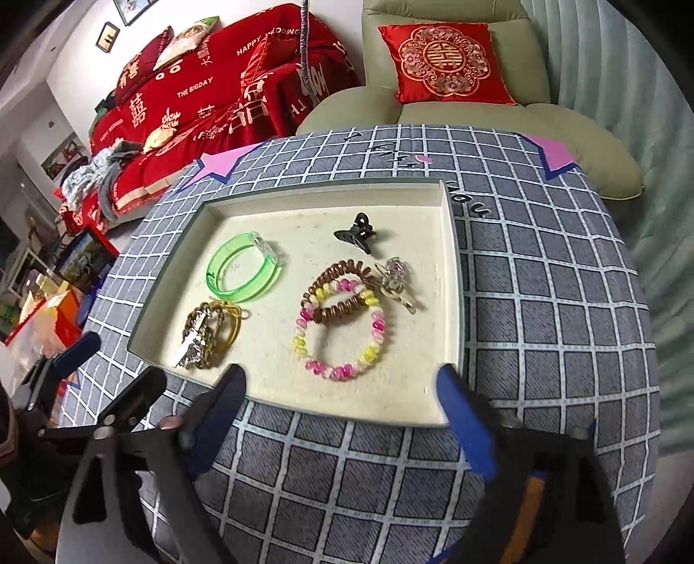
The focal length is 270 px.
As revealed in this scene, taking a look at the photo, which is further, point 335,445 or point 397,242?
point 397,242

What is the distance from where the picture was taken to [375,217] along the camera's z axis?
253mm

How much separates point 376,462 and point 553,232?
266 mm

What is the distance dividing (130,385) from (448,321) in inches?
8.19

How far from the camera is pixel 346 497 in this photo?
0.14 metres

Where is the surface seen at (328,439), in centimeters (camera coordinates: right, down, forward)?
(-0.8, 9.5, 16.1)

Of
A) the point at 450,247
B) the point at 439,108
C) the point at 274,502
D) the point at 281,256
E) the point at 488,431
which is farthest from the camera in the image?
the point at 439,108

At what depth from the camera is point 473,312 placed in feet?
0.60

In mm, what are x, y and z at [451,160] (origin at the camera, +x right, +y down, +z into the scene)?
(142, -173, 285)

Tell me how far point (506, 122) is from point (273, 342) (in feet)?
2.55

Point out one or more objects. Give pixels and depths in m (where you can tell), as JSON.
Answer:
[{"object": "small silver charm clip", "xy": [395, 282], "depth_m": 0.196}, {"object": "pink-and-yellow bead bracelet", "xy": [338, 334]}, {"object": "brown coil hair tie", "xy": [340, 312]}]

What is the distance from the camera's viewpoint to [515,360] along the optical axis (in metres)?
0.16

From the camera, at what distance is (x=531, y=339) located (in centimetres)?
16.1

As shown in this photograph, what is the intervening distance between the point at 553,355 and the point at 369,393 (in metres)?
0.14

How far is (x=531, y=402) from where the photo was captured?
0.14 meters

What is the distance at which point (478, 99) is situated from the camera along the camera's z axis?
584 millimetres

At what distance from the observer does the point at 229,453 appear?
16.7 cm
